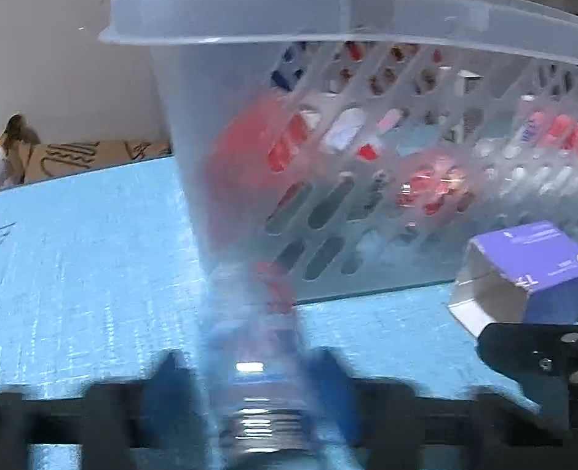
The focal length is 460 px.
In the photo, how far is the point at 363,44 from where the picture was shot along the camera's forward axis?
0.124 m

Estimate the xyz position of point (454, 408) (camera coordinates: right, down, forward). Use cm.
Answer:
(3.7, 3.7, 9.0)

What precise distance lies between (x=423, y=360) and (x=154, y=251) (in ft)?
0.465

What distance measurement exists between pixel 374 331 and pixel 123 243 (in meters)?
0.138

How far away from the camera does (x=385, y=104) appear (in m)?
0.141

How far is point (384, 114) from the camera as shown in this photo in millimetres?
143

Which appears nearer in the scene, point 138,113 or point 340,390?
point 340,390

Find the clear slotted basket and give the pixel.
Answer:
[401,22]

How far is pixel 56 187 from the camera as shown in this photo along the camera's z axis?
28.4 centimetres

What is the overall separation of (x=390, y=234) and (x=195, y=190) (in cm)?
7.8

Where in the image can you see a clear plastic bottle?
[256, 367]

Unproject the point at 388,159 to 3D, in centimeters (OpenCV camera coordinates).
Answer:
(3.5, -2.6, 15.6)

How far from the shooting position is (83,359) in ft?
0.550

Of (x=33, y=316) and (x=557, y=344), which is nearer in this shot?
(x=557, y=344)

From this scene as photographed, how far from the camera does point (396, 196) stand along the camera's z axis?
0.553 feet

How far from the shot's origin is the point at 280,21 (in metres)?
0.110

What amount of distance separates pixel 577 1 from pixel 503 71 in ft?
4.343

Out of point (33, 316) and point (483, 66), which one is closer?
point (483, 66)

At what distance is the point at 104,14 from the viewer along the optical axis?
780 mm

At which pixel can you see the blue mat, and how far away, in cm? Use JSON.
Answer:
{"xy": [32, 280], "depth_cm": 20.6}
